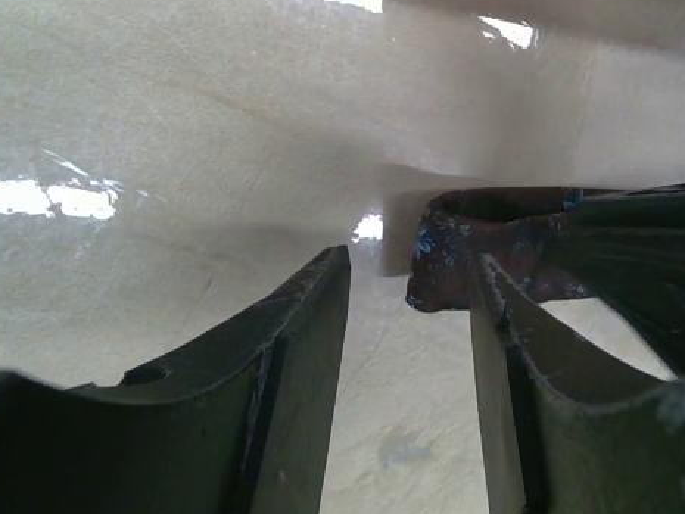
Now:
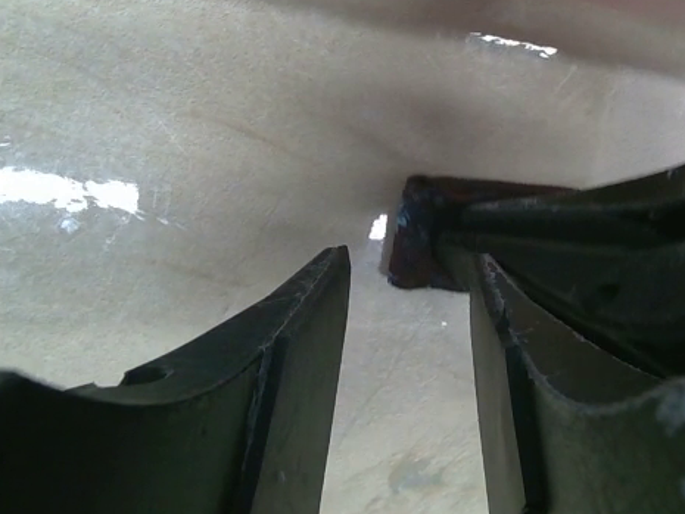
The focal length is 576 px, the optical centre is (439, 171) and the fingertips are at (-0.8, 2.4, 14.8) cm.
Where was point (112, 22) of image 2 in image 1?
out of view
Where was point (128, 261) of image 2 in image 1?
[107, 234]
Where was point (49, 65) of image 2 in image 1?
[20, 33]
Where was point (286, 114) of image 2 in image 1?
[266, 83]
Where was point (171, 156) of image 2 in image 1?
[149, 126]
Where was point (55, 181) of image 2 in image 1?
[29, 153]
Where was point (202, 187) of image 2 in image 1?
[182, 158]
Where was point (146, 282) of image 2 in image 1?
[126, 255]
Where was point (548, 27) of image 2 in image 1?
out of view
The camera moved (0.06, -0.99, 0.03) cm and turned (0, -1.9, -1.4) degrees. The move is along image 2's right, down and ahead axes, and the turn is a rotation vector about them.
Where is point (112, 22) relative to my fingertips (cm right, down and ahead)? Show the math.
In image 1: out of view, so can't triangulate
Depth ≈ 14.6 cm
Right of the camera = (x − centre x) × depth ÷ focal length = (112 − 439) × 14.6 ÷ 576 = -8.3 cm
Down from the camera = (y − centre y) × depth ÷ focal length = (22 − 171) × 14.6 ÷ 576 = -3.8 cm
Offset = (right, down, depth) − fingertips = (-8.3, -3.8, 14.6) − (-0.8, 2.4, 14.8) = (-7.5, -6.2, -0.2) cm
Between the fingers? no
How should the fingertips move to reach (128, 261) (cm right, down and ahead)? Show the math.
In image 1: (107, 234)
Lens distortion: small
Corrected for the turn = (107, 234) rotated by (0, 1.9, 1.4) degrees = (131, 225)
Parallax in y = 225 − 261 = -36 px
Pixels from centre = 225 − 171 = 54 px
Depth = (focal length × move down − pixels from centre × move ahead) ÷ parallax = (576 × (-0.99) − 54 × 0.03) ÷ (-36) = (-570.24 − 1.62) ÷ (-36) = -571.86 ÷ (-36) = 15.9 cm
Right of the camera = (x − centre x) × depth ÷ focal length = (128 − 439) × 15.9 ÷ 576 = -8.6 cm
Down from the camera = (y − centre y) × depth ÷ focal length = (261 − 171) × 15.9 ÷ 576 = 2.5 cm
Offset = (right, down, depth) − fingertips = (-8.6, 2.5, 15.9) − (-0.8, 2.4, 14.8) = (-7.8, 0.1, 1.1) cm
Between the fingers? no
